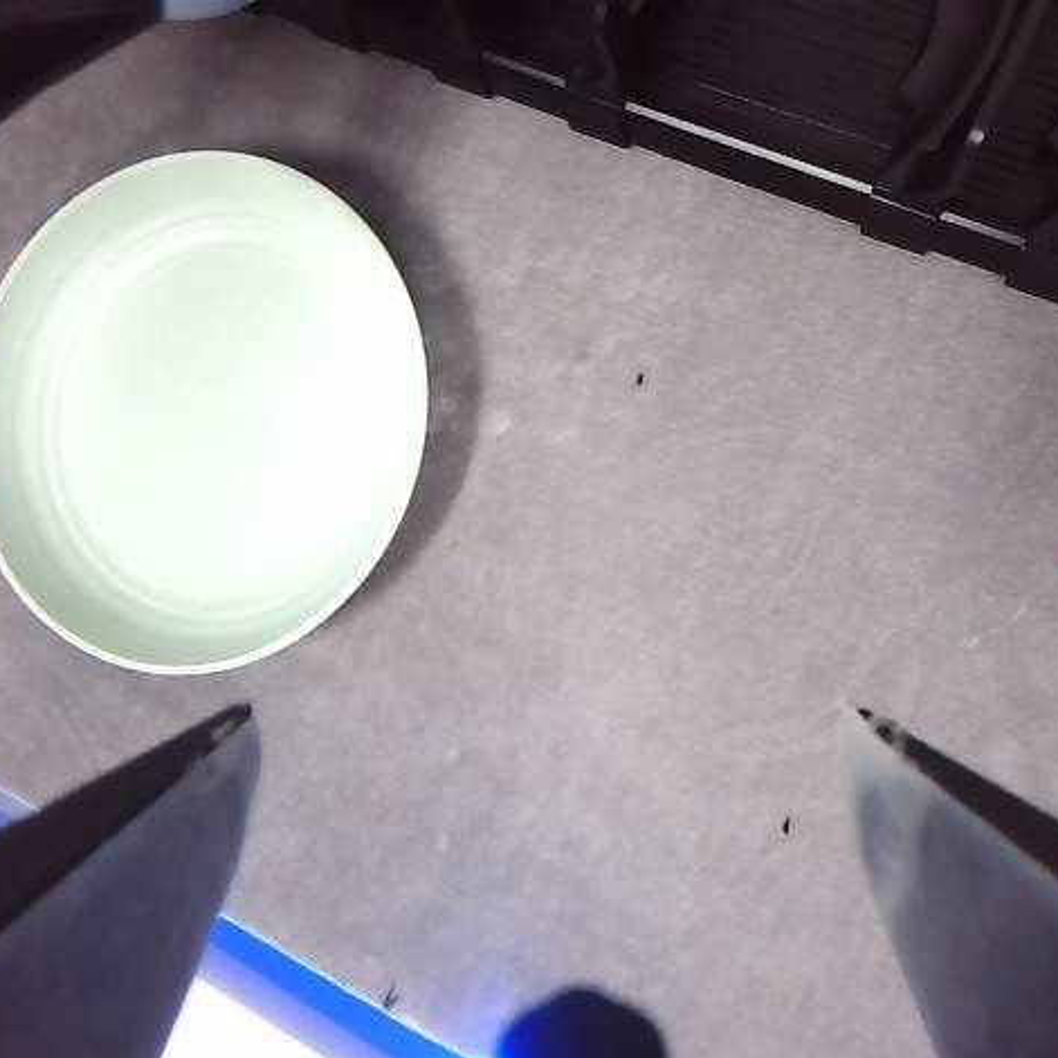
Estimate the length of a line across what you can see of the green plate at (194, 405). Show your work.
True size ≈ 20.2 cm
Opposite edges: (195, 151), (195, 675)
Apparent size = 675 - 151 = 524 px
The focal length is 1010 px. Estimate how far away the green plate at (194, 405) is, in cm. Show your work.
Depth = focal length × true size / apparent size = 1010 × 20.2 / 524 = 38.9 cm
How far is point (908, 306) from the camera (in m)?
0.348
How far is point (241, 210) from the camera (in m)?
0.407
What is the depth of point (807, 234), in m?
0.357
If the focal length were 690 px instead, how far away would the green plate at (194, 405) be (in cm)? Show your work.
Depth = focal length × true size / apparent size = 690 × 20.2 / 524 = 26.6 cm
